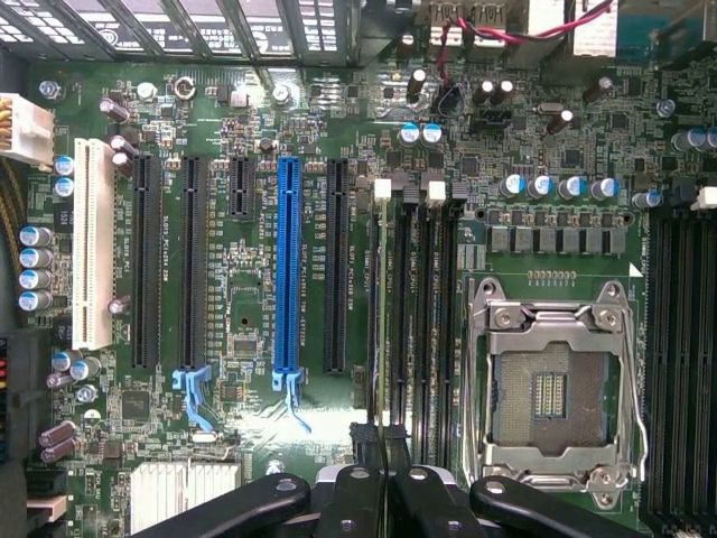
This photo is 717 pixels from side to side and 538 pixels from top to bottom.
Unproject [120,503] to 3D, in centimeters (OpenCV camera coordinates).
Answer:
(-10.5, 10.2, 19.3)

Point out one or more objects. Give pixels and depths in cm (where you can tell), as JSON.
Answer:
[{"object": "processor socket", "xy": [558, 387], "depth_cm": 19.4}, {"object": "ram", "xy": [382, 304]}]

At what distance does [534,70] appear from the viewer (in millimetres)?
194

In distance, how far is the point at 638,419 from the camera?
19.3 centimetres

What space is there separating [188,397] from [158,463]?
3.8 cm

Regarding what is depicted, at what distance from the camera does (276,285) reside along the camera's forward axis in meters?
0.19

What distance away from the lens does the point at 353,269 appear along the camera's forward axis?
0.635ft

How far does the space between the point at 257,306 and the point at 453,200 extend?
95mm

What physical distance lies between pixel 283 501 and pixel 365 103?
16.1cm

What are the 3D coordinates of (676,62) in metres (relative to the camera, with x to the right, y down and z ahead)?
(0.139, -0.093, 0.191)

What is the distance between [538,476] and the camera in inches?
7.58

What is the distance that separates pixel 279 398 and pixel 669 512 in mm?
181

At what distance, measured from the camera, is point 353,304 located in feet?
0.64

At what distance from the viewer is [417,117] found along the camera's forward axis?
194mm

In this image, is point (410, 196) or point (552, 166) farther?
point (552, 166)

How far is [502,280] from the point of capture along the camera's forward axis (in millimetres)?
195
